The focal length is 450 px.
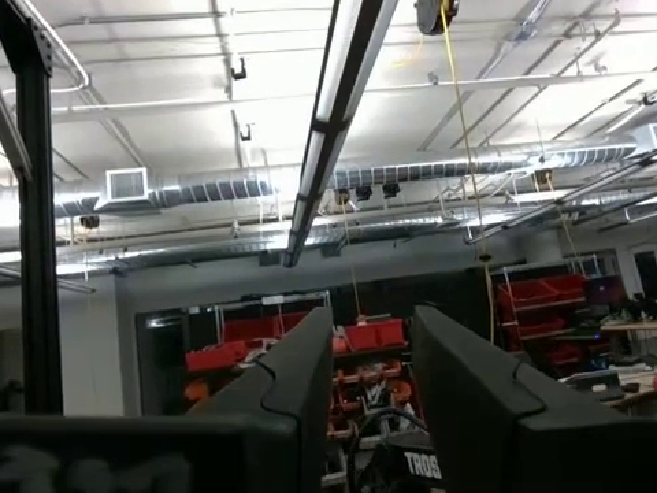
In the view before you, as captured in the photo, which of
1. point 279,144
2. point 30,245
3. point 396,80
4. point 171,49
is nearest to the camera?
point 30,245

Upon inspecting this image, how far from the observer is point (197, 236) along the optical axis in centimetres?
501.2

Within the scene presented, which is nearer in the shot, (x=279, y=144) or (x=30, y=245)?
(x=30, y=245)

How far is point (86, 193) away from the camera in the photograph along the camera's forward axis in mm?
3784

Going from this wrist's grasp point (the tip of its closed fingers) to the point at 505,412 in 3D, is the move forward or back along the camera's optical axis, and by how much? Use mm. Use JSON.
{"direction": "back", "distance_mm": 49}

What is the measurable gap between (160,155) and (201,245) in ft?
4.51

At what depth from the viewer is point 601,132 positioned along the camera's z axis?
468.8 centimetres

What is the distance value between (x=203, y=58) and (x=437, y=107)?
6.396 feet

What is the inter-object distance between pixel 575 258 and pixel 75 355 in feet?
19.41

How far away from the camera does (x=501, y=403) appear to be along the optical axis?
6.2 cm

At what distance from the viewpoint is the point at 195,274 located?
5.29m

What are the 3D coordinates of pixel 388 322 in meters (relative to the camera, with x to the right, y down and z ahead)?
(0.313, 0.401, 2.334)

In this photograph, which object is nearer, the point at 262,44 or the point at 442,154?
the point at 262,44

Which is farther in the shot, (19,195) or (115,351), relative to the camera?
(115,351)

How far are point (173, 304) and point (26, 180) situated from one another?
15.867 feet

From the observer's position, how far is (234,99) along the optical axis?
10.298ft

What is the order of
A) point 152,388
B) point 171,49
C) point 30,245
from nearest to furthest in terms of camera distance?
1. point 30,245
2. point 171,49
3. point 152,388

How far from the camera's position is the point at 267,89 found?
3.23 meters

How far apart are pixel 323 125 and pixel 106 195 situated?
2.43m

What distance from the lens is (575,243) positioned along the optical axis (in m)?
5.27

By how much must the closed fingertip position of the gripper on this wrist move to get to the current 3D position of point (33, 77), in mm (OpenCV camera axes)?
(-460, -277, 557)

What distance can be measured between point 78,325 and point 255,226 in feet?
7.82

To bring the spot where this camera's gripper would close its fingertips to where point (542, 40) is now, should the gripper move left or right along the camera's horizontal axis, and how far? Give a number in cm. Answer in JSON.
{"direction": "right", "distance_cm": 153.5}

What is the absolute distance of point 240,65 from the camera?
291.4cm

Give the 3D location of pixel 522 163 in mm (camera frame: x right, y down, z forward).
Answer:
(1955, -837, 4455)

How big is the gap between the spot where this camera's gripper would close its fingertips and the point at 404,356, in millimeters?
2320

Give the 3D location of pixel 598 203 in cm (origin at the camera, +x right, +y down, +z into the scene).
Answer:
(321.3, -51.3, 522.4)
